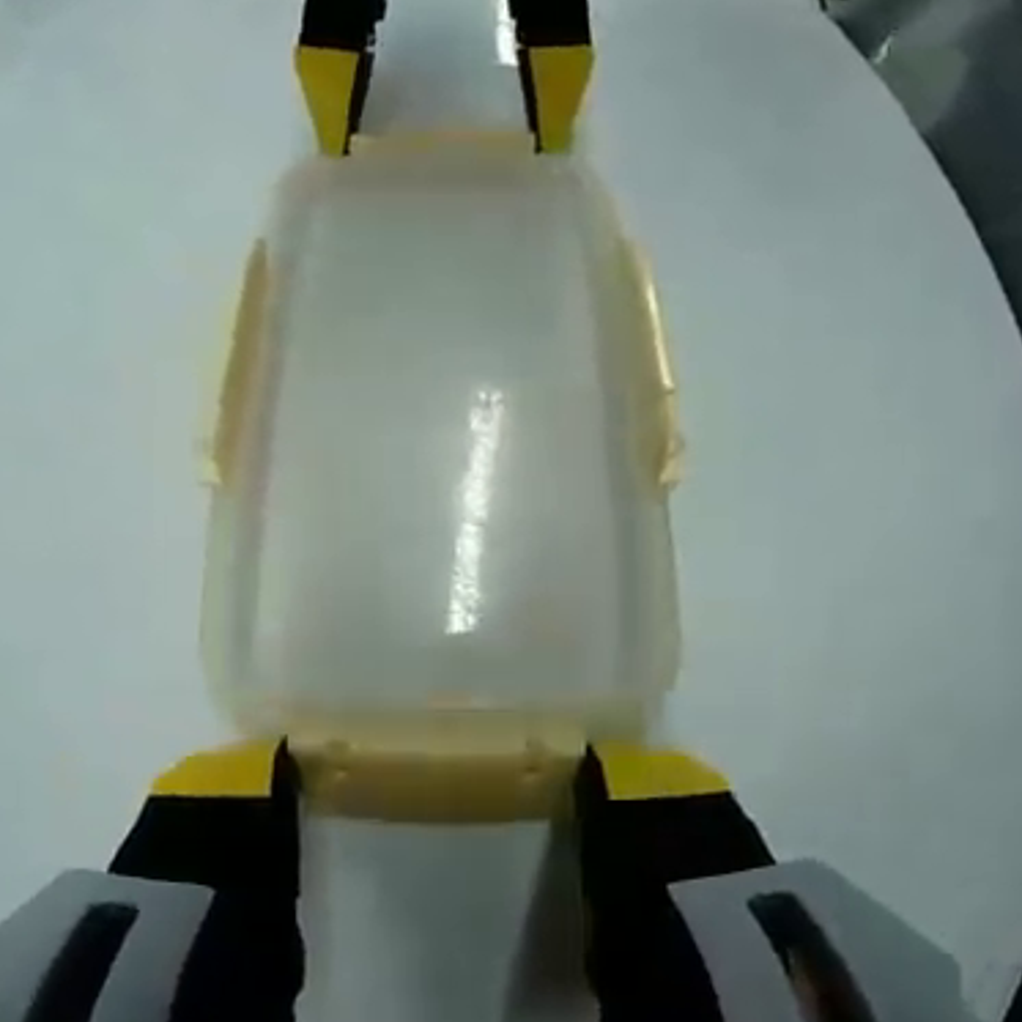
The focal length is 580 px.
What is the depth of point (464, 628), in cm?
12.8
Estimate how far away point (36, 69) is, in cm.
25.8
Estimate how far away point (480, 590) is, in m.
0.132
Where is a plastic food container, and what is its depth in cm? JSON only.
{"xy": [442, 582], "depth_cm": 13.3}
